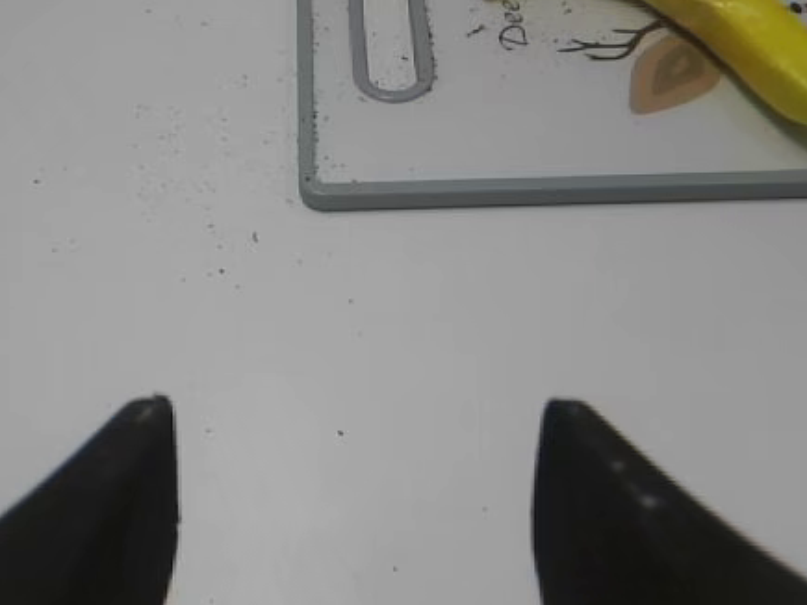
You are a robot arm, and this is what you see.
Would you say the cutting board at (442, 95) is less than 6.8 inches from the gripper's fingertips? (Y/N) N.
